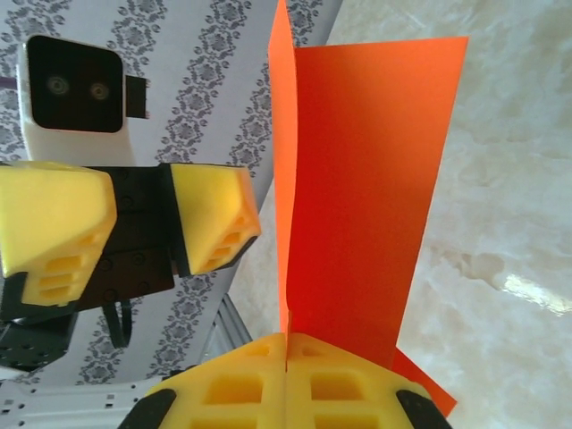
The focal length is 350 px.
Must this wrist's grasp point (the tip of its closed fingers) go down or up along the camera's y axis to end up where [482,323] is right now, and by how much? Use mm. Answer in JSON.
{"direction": "down", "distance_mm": 52}

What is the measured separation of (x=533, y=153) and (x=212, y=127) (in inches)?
21.53

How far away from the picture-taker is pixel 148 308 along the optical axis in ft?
2.38

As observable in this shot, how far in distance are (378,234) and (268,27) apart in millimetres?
697

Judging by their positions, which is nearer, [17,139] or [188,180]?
[188,180]

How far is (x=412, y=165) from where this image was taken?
3.83 inches

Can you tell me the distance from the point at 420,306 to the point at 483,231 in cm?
9.2

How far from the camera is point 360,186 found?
10.0cm

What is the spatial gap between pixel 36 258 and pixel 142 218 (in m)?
0.08

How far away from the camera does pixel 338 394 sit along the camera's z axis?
0.233 ft

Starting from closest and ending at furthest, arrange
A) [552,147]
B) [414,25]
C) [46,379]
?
[552,147], [414,25], [46,379]

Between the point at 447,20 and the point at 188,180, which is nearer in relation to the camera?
the point at 188,180

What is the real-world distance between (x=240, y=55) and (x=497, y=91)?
0.49m

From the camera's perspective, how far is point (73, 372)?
699 millimetres

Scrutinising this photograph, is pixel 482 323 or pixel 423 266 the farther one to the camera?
pixel 423 266

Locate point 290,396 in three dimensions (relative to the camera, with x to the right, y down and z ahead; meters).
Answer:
(0.001, 0.031, 0.061)

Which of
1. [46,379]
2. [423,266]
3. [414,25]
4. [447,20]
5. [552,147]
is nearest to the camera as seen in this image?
[552,147]

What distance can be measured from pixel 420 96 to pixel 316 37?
72.2 centimetres

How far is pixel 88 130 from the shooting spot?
0.547 feet

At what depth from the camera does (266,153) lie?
74.1 centimetres

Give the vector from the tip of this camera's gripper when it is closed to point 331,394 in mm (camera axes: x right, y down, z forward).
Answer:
(8, 0, -22)

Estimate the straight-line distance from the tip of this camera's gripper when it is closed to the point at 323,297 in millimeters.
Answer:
22

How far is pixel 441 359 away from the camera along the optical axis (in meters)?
0.31

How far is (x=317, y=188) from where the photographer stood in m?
0.10

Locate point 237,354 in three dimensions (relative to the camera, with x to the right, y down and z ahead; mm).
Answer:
(-11, 30, 77)

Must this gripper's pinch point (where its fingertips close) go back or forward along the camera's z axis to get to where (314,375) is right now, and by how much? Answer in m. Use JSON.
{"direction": "back", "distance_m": 0.025}

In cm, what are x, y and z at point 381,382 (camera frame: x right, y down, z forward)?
(1.8, 3.1, 6.5)
